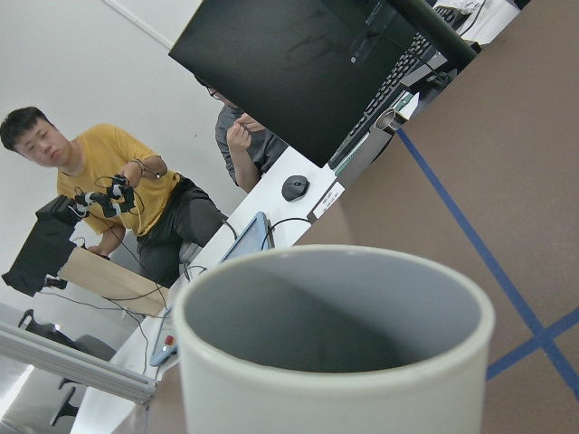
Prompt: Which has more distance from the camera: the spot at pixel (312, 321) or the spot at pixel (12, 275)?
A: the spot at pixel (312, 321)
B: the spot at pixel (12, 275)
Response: B: the spot at pixel (12, 275)

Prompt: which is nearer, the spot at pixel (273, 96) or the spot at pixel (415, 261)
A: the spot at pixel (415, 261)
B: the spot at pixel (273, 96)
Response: A: the spot at pixel (415, 261)

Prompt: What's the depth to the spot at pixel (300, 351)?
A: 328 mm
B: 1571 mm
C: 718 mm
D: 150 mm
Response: D: 150 mm

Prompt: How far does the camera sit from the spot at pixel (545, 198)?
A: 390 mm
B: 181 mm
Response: A: 390 mm

